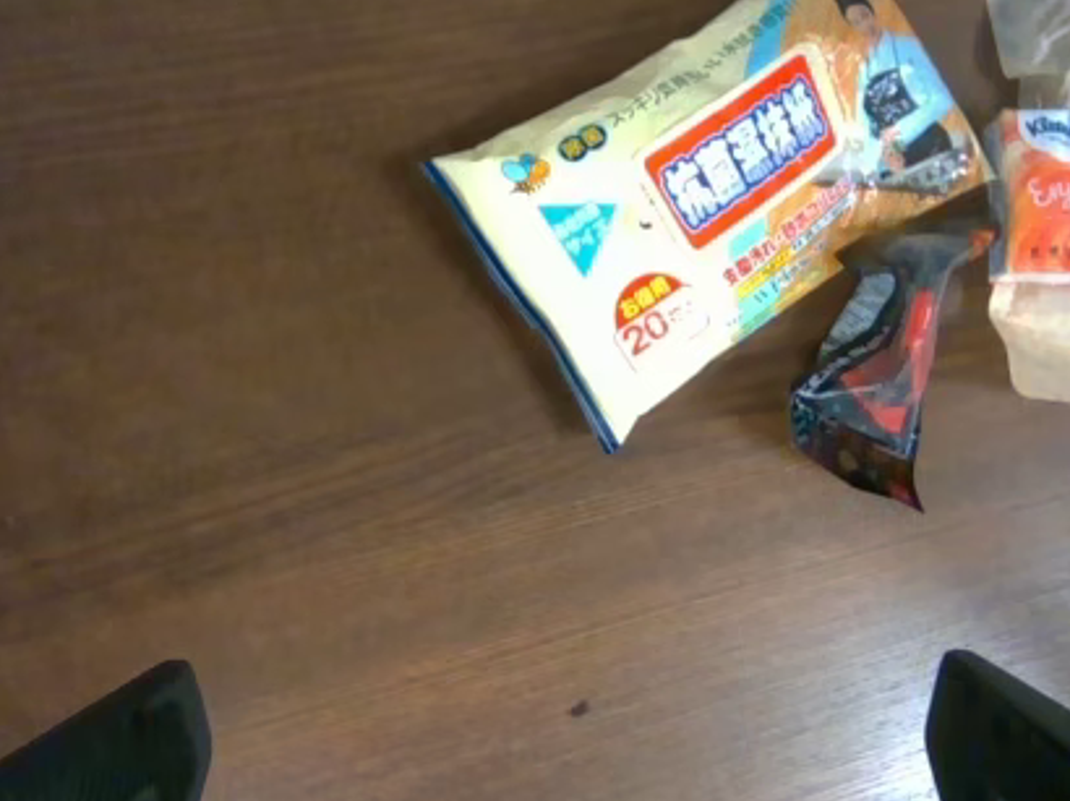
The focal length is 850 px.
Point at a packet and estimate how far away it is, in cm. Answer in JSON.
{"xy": [661, 207], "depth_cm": 33.6}
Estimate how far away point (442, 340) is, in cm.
35.2
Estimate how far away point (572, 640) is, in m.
0.352
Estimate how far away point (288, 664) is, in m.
0.333
